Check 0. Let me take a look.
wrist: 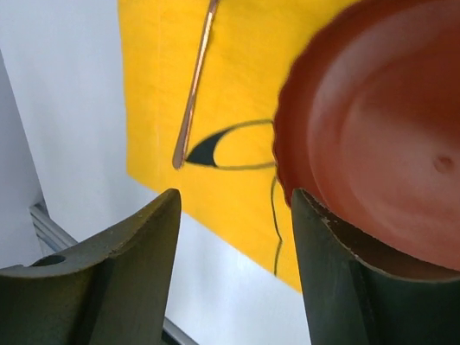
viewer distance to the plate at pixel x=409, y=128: 16.5 cm.
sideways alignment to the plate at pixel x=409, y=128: 8.5 cm right.
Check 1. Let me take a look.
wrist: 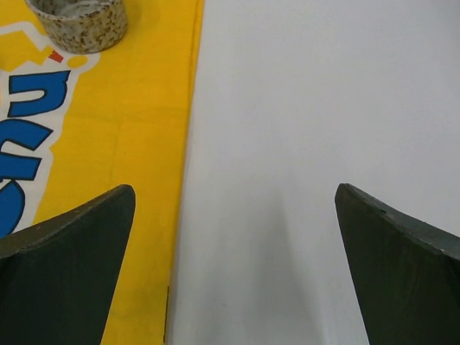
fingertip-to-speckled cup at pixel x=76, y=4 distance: 24.7 cm.
